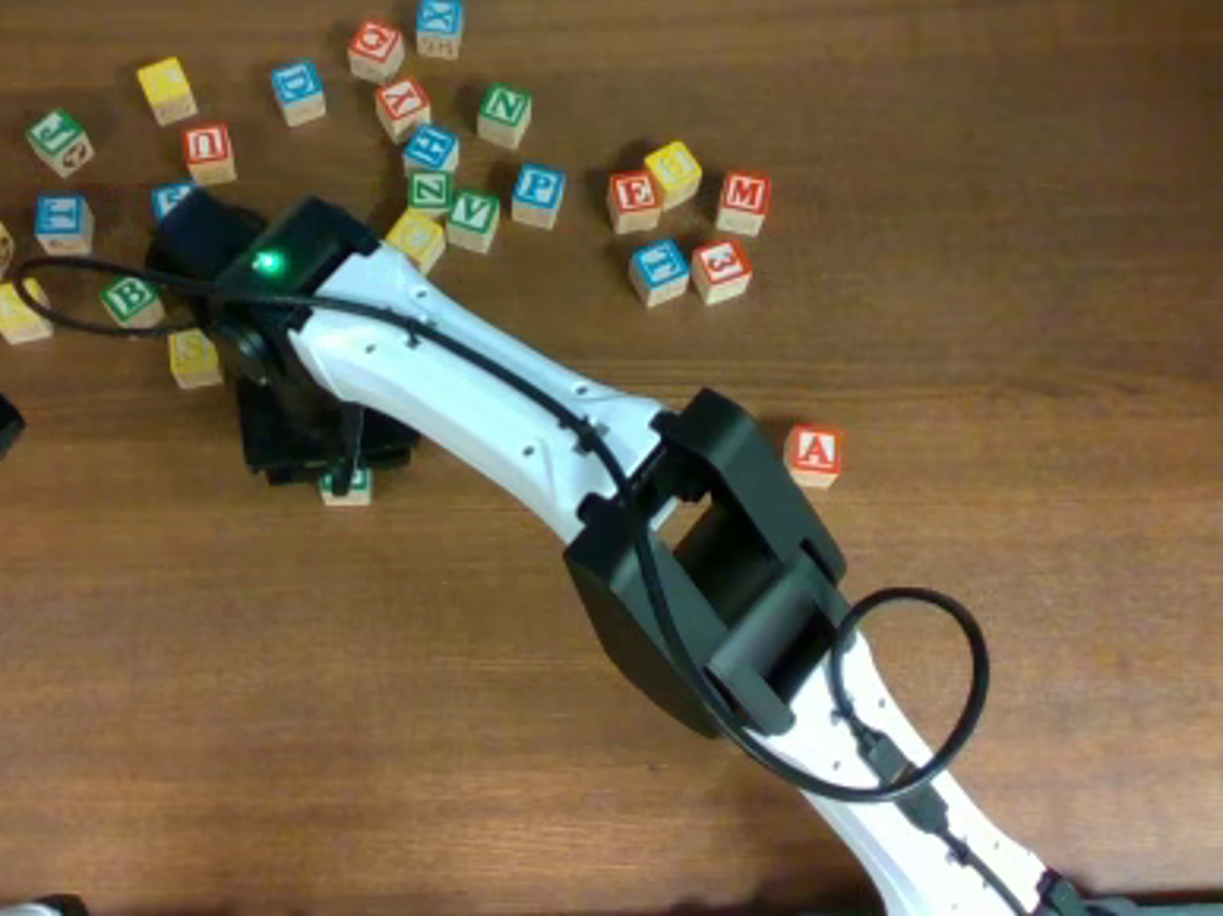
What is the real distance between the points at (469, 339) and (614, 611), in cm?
13.4
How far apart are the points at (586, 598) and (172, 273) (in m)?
0.31
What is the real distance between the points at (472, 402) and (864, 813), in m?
0.25
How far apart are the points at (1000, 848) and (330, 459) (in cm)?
39.7
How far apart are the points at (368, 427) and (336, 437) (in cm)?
2.6
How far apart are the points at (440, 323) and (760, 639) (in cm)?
18.5
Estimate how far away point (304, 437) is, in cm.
80.8
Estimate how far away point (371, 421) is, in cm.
82.6
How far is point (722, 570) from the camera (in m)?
0.58
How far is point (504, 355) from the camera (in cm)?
60.3
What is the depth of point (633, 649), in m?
0.57
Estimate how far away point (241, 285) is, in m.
0.66
